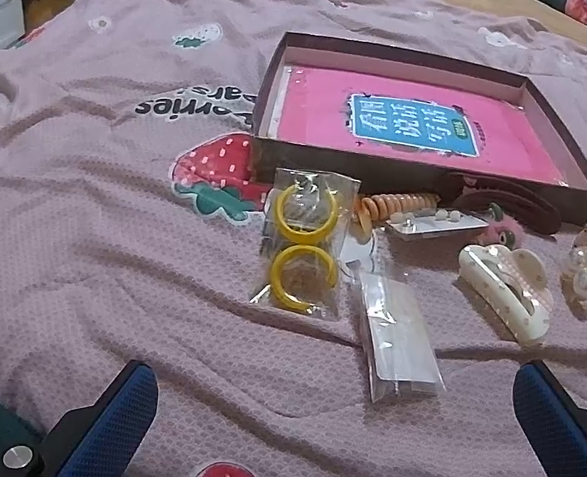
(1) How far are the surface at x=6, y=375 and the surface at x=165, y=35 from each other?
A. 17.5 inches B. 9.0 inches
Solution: A.
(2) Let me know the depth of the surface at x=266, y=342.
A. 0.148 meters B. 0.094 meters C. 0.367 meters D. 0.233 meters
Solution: D.
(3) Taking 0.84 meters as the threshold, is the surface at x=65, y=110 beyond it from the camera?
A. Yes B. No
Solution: B.
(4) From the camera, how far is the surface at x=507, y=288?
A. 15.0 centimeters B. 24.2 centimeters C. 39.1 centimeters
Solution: B.
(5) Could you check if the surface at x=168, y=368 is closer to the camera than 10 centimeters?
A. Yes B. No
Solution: B.
